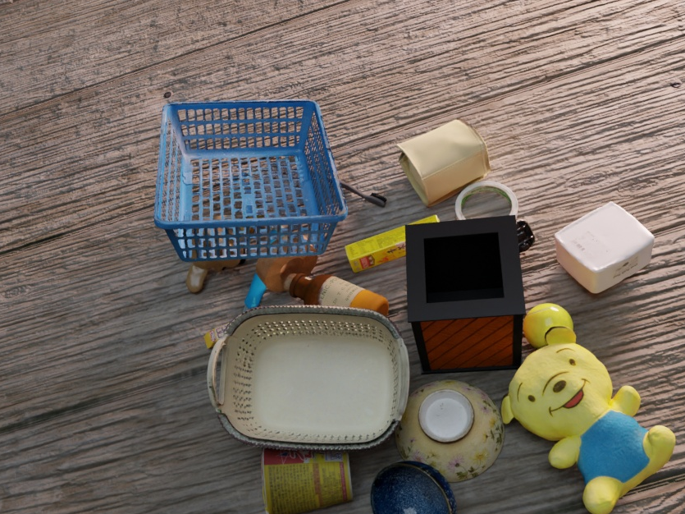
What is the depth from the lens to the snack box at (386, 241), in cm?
114.3
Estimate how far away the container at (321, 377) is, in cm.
99.1
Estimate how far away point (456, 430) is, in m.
0.956
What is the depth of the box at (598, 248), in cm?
107.0
